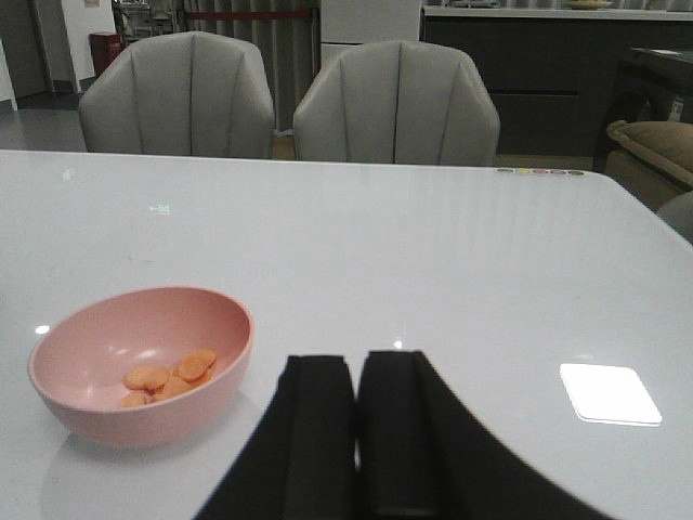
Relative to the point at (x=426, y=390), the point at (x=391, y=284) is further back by 42.4 cm.
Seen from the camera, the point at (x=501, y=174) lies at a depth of 84.2 cm.
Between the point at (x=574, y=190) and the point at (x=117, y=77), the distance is 104.5 cm.
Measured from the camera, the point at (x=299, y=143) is 120.3 cm away.
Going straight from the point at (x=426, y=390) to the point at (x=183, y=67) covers 136.8 cm.
